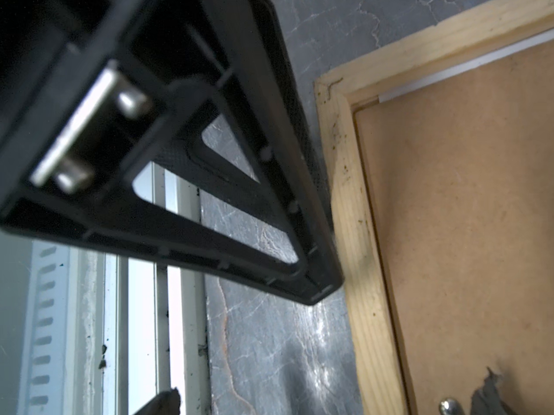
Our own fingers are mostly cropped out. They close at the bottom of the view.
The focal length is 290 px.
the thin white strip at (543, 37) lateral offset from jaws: 3 in to the right
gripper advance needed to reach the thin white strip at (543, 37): 3 in
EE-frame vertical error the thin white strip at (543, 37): 4 in up
